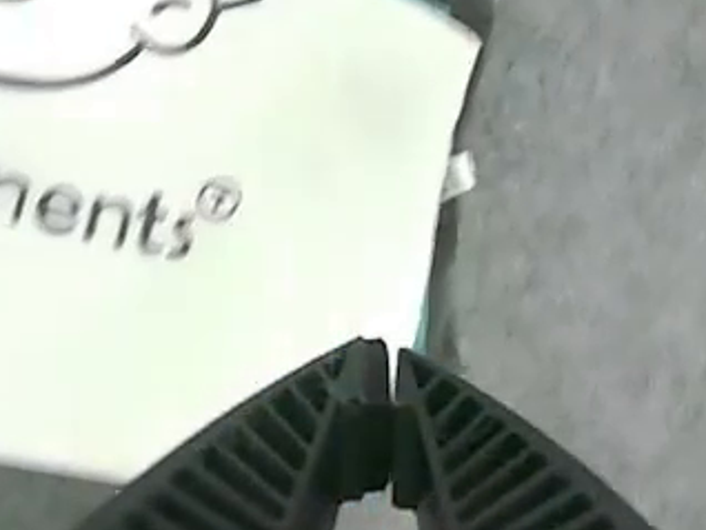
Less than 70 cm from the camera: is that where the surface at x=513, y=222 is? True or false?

True

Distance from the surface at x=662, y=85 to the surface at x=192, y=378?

Roughly 25 cm

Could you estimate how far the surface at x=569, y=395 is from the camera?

Roughly 39 cm

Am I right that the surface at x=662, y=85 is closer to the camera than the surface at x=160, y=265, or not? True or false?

False

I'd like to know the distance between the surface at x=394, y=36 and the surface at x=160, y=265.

Roughly 10 cm

